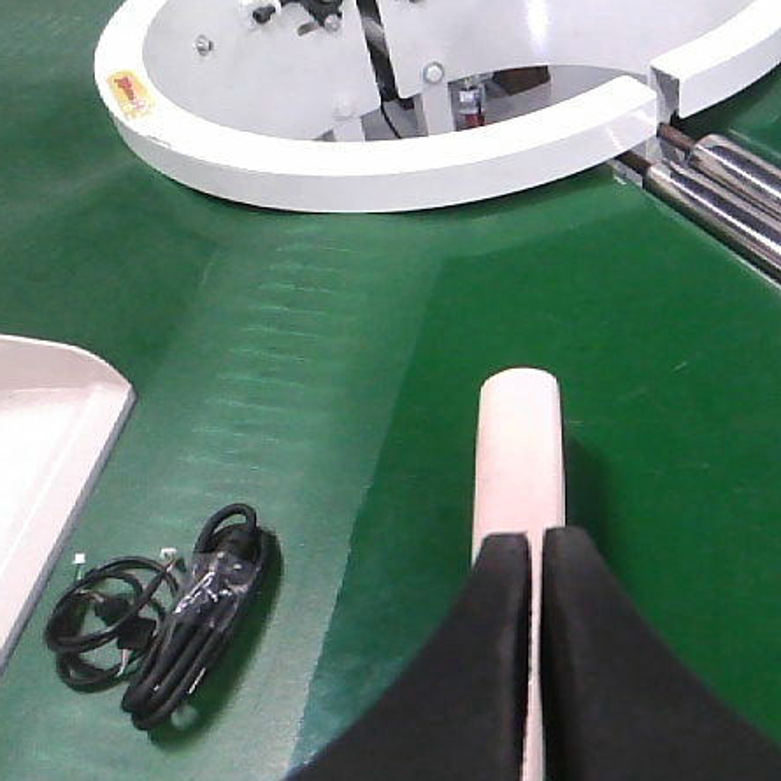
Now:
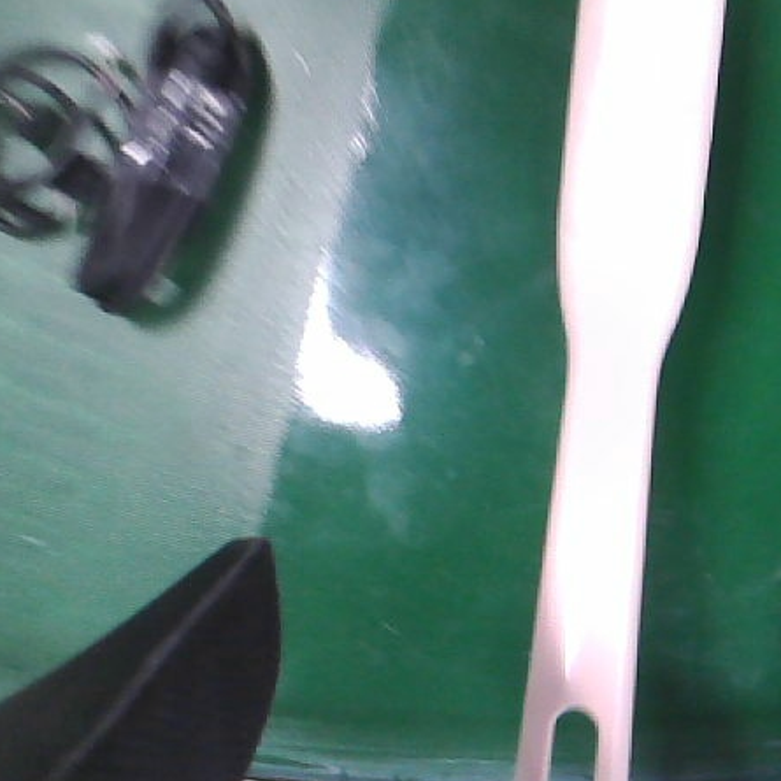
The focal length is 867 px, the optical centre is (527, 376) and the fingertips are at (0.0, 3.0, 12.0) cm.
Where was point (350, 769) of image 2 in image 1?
out of view
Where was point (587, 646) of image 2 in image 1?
out of view
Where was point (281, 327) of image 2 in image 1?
[275, 732]
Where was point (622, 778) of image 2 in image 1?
out of view
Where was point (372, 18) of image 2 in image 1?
[353, 513]
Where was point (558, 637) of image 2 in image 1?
out of view
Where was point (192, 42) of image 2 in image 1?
[229, 535]
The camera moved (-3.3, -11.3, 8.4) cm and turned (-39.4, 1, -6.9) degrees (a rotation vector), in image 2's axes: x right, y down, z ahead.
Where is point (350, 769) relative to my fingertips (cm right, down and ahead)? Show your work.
Same point in image 1: out of view, so can't triangulate
Depth ≈ 27.2 cm
Right of the camera = (x - centre x) * depth / focal length = (350 - 527) * 27.2 / 867 = -5.6 cm
Down from the camera = (y - centre y) * depth / focal length = (769 - 376) * 27.2 / 867 = 12.3 cm
From the fingertips = (right, down, depth) - fingertips = (-5.6, 12.3, 27.2) - (0.0, 3.0, 12.0) = (-5.6, 9.3, 15.2) cm
If I closed now, would that point be between the fingertips? no
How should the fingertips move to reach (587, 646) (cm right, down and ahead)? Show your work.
Same point in image 1: out of view, so can't triangulate
Depth ≈ 20.6 cm
Right of the camera = (x - centre x) * depth / focal length = (587 - 527) * 20.6 / 867 = 1.4 cm
Down from the camera = (y - centre y) * depth / focal length = (646 - 376) * 20.6 / 867 = 6.4 cm
From the fingertips = (right, down, depth) - fingertips = (1.4, 6.4, 20.6) - (0.0, 3.0, 12.0) = (1.4, 3.4, 8.6) cm
If I closed now, would that point be between the fingertips? no
